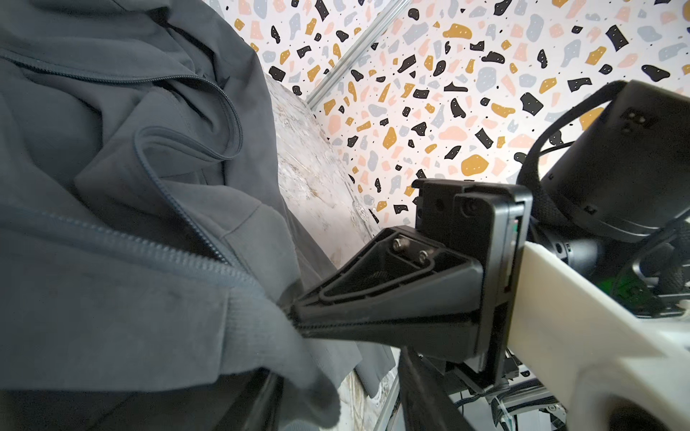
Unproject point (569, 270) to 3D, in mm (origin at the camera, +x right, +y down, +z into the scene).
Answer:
(86, 15, 90)

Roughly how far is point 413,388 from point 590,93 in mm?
846

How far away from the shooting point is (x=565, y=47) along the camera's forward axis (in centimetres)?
59.5

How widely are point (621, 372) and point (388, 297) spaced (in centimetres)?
6.5

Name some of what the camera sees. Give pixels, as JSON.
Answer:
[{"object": "ribbed hem", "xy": [239, 336]}]

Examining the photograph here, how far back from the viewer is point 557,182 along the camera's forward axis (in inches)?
5.64

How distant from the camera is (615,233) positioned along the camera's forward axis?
12.9 centimetres

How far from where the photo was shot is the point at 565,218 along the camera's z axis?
0.142m

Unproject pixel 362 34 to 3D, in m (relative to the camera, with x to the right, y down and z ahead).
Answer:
(0.070, -0.560, 0.749)

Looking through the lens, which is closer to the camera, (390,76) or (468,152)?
(468,152)

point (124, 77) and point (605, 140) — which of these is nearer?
point (605, 140)

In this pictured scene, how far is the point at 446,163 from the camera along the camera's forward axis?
2.337ft

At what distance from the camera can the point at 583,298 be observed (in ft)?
0.268

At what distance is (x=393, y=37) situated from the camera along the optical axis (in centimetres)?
74.1

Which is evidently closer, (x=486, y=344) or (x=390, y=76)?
(x=486, y=344)

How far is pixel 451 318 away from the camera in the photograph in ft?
0.341

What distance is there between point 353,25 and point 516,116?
1.703 feet

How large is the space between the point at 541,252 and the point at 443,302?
4.6cm
